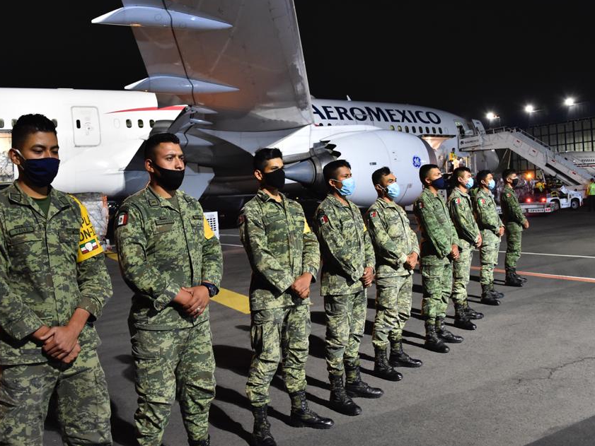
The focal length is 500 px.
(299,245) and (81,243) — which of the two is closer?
(81,243)

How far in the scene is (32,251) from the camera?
2387 millimetres

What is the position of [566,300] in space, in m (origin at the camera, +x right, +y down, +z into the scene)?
(3.61, 1.05, 6.94)

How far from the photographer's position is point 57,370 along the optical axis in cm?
241

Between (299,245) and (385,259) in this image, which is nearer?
(299,245)

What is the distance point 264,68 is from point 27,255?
292 inches

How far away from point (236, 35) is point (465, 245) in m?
4.95

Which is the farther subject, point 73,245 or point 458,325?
point 458,325

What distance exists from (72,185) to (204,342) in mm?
10180

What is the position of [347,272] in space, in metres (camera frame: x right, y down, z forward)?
(0.40, 0.40, 4.11)

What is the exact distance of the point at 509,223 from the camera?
8.44 meters

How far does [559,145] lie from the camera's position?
62683mm

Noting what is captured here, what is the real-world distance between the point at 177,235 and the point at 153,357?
73 centimetres

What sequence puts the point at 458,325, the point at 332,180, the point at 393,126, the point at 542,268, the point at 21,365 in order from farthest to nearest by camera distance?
the point at 393,126 > the point at 542,268 > the point at 458,325 > the point at 332,180 > the point at 21,365

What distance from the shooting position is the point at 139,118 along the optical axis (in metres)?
12.4

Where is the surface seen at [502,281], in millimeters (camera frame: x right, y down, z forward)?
(3393, 973, 8497)

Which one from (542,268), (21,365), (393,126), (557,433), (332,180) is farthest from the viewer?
(393,126)

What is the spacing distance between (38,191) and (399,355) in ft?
11.8

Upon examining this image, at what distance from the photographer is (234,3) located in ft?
24.7

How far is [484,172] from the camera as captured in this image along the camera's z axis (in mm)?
7509

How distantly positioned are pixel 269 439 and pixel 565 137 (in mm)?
67900

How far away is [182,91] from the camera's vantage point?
27.4 ft

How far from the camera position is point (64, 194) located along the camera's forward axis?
2589 mm
